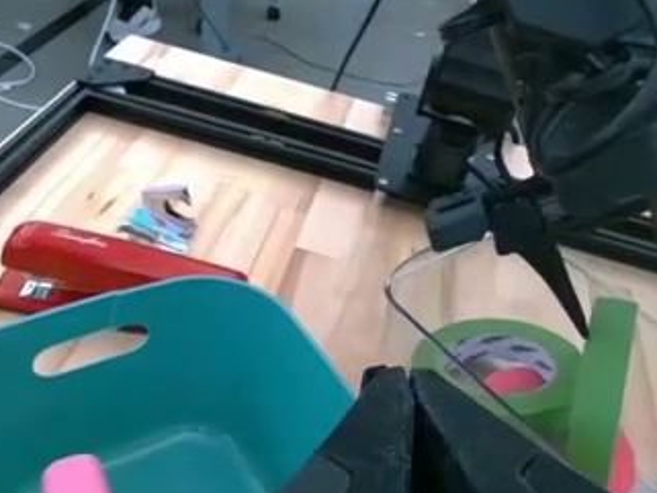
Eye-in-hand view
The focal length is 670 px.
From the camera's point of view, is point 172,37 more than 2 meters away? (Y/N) Y
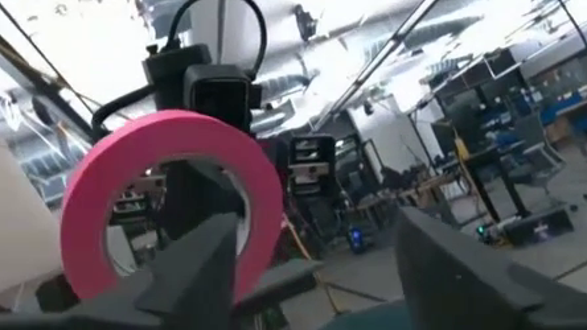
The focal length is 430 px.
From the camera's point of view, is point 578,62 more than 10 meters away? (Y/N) N
